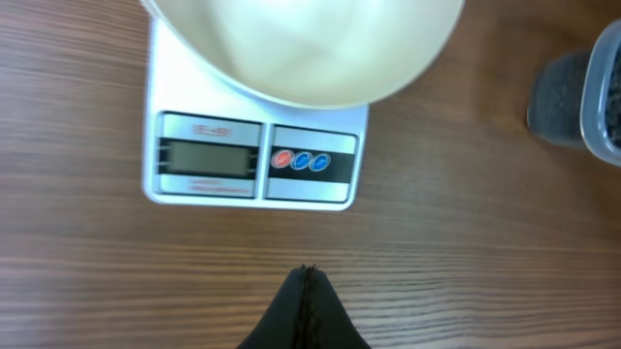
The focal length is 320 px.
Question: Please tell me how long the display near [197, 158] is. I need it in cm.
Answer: 5.2 cm

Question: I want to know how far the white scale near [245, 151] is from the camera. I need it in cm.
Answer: 22.0 cm

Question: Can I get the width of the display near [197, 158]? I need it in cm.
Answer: 2.1 cm

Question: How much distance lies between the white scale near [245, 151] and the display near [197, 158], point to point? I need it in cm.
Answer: 3.2 cm

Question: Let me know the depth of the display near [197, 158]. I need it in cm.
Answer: 21.2 cm

